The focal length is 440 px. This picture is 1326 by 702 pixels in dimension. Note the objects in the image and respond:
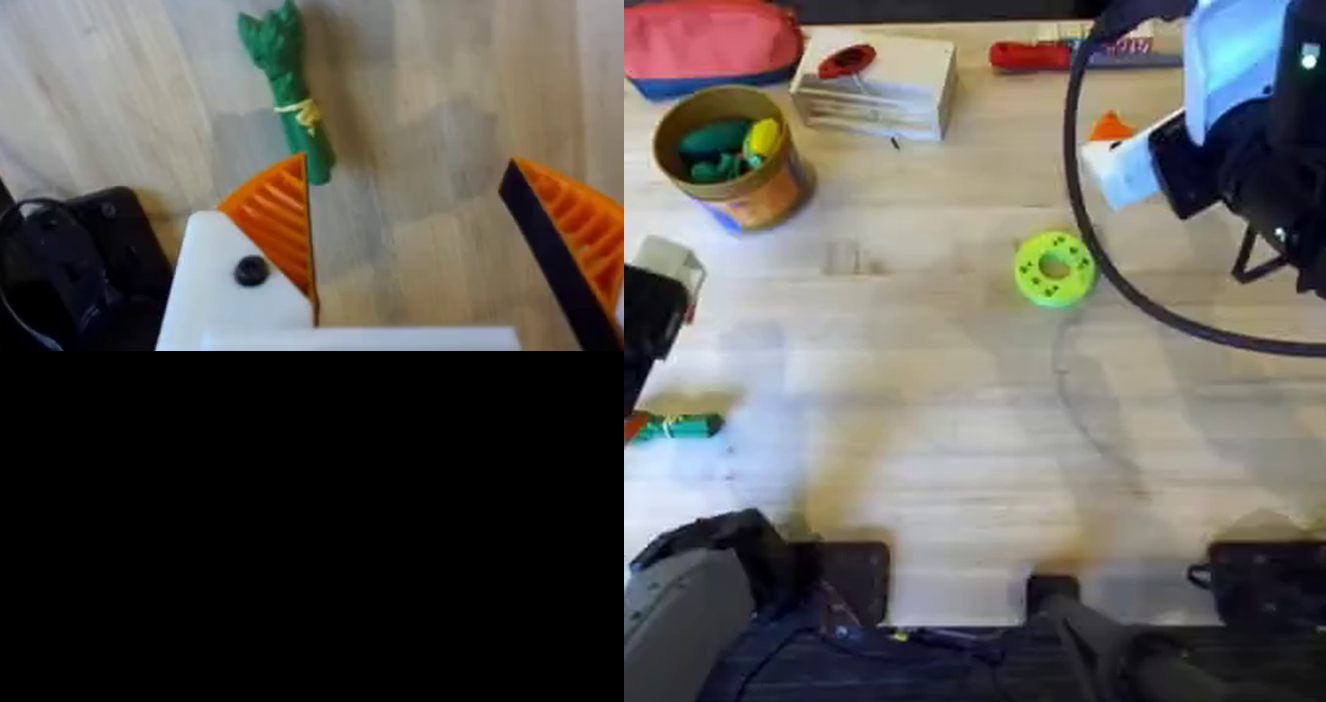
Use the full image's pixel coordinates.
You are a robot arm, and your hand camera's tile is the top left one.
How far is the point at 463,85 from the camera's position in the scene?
27.8 cm

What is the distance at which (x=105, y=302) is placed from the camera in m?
0.274

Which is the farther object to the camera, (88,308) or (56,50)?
(88,308)

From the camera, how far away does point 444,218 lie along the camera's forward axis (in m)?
0.299

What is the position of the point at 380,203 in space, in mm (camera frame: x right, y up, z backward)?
(44, -18, -291)

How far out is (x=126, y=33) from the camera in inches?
9.85

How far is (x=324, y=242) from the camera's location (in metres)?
0.295

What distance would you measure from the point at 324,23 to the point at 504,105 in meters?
0.125

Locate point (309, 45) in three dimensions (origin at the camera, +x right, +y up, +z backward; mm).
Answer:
(-2, 76, -262)

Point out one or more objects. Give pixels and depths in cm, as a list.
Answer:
- vegetable (292,87): 23.5 cm

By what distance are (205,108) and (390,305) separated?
182mm

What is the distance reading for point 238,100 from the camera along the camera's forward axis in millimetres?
265

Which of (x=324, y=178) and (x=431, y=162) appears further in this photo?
(x=431, y=162)

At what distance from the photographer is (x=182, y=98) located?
262mm

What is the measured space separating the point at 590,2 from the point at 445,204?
0.149m

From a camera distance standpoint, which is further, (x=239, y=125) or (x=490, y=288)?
(x=490, y=288)

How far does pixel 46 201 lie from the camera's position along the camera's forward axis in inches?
10.01

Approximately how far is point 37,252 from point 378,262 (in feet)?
0.703
